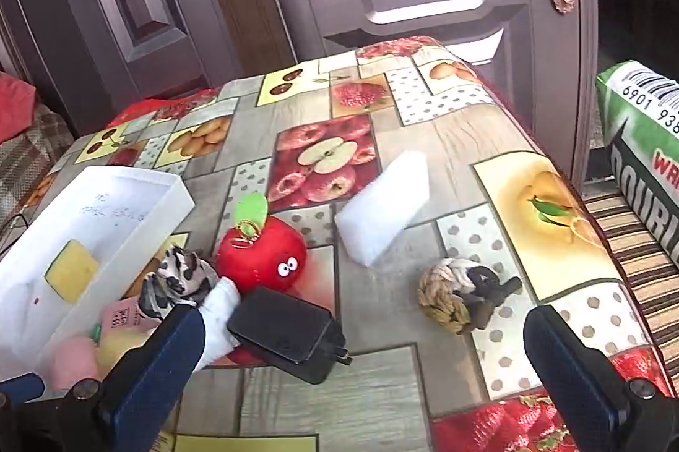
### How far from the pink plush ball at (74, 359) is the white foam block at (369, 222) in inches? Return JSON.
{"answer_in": 10.3}

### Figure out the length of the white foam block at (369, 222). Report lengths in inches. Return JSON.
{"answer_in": 3.7}

